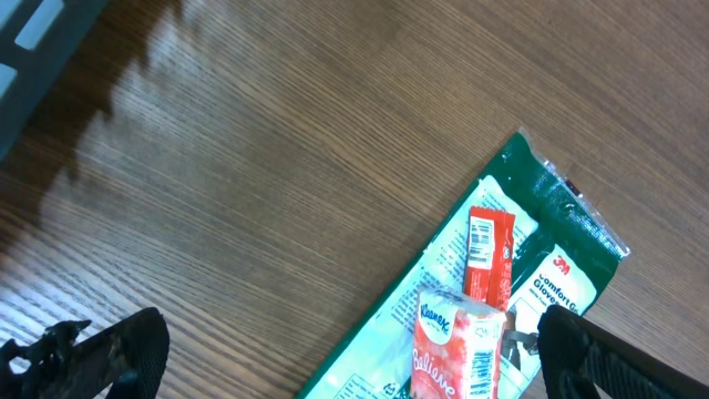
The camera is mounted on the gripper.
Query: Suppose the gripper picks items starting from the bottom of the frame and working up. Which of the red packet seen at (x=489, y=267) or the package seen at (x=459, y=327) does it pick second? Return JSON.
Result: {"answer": "the red packet"}
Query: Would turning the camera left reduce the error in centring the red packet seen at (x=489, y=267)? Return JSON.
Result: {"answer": "no"}
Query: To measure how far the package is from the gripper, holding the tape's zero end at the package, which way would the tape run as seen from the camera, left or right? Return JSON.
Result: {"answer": "left"}
